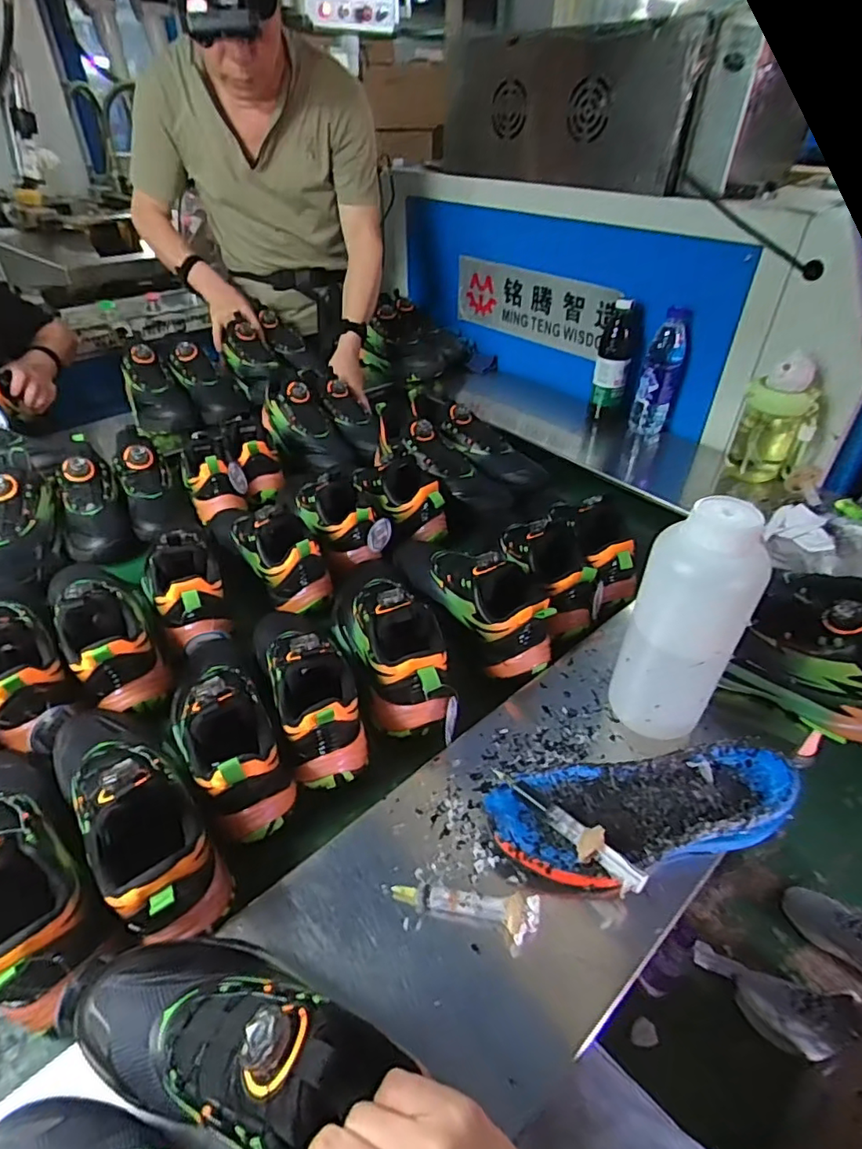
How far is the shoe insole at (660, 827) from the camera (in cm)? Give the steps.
Edge pixels: (492, 835), (800, 791)
Actual size parallel to the image plane ≈ 27.9 cm
Apparent size = √((800 − 492)² + (835 − 791)²) = 311 px
Focal length ≈ 570 px
Distance = focal length × actual size ÷ apparent size = 570 × 27.9 ÷ 311 = 51.1 cm
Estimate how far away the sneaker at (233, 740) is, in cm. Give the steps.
Edge pixels: (189, 645), (269, 836)
Actual size parallel to the image plane ≈ 20.3 cm
Apparent size = √((269 − 189)² + (836 − 645)²) = 207 px
Distance = focal length × actual size ÷ apparent size = 570 × 20.3 ÷ 207 = 55.9 cm
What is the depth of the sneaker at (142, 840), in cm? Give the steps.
Edge pixels: (83, 710), (189, 938)
Actual size parallel to the image plane ≈ 21.6 cm
Apparent size = √((189 − 83)² + (938 − 710)²) = 251 px
Distance = focal length × actual size ÷ apparent size = 570 × 21.6 ÷ 251 = 49.1 cm
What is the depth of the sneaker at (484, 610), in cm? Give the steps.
Edge pixels: (411, 541), (528, 680)
Actual size parallel to the image plane ≈ 22.9 cm
Apparent size = √((528 − 411)² + (680 − 541)²) = 182 px
Distance = focal length × actual size ÷ apparent size = 570 × 22.9 ÷ 182 = 71.7 cm
